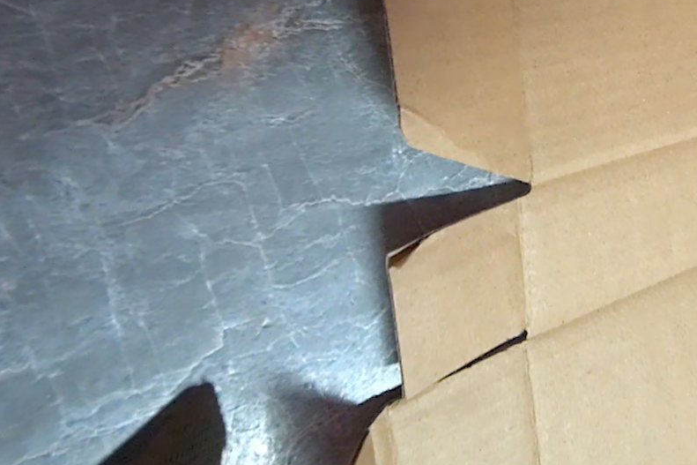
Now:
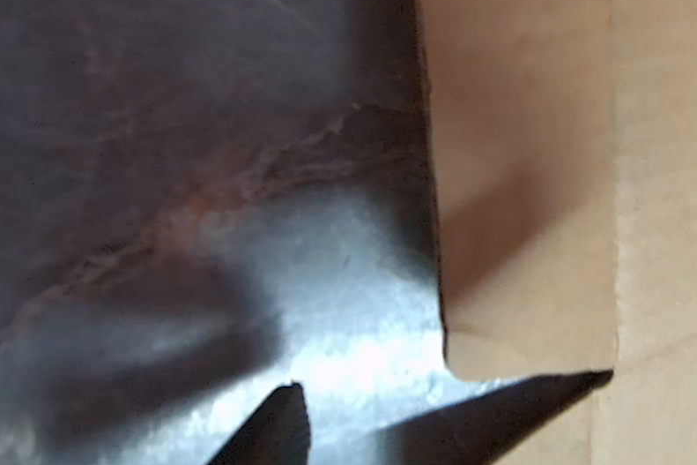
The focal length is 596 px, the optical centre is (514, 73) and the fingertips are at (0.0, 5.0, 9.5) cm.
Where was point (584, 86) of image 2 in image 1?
out of view
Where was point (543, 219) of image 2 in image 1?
[462, 54]
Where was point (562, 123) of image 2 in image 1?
out of view
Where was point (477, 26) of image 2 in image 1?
out of view
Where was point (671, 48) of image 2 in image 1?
out of view
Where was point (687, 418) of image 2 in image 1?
[597, 237]
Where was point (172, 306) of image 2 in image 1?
[233, 98]
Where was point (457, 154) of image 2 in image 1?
[400, 4]
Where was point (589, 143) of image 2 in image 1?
[494, 13]
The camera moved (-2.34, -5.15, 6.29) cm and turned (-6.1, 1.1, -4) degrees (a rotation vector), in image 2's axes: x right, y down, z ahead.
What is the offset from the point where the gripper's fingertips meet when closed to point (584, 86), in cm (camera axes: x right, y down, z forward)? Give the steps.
In image 1: out of view, so can't triangulate
Estimated depth ~ 11.9 cm
Right of the camera = (x - centre x) * depth / focal length = (584 - 514) * 11.9 / 596 = 1.4 cm
Down from the camera = (y - centre y) * depth / focal length = (86 - 73) * 11.9 / 596 = 0.3 cm
Offset = (right, down, depth) - fingertips = (1.4, 0.3, 11.9) - (0.0, 5.0, 9.5) = (1.4, -4.7, 2.4) cm
Between the fingers? no
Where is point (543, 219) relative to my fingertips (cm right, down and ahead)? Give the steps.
In image 1: (462, 54)
Lens distortion: small
Corrected for the turn = (462, 54) rotated by (6.1, -1.1, 4) degrees = (454, -14)
Shift in y = -14 - 219 = -233 px
Pixels from centre = -14 - 73 = -87 px
Depth = (focal length * move down - pixels from centre * move ahead) / shift = (596 * (-5.15) - (-87) * 6.29) / (-233) = (-3069.4 - (-547.23)) / (-233) = -2522.17 / (-233) = 10.8 cm
Right of the camera = (x - centre x) * depth / focal length = (543 - 514) * 10.8 / 596 = 0.5 cm
Down from the camera = (y - centre y) * depth / focal length = (219 - 73) * 10.8 / 596 = 2.6 cm
Offset = (right, down, depth) - fingertips = (0.5, 2.6, 10.8) - (0.0, 5.0, 9.5) = (0.5, -2.4, 1.3) cm
Between the fingers? no
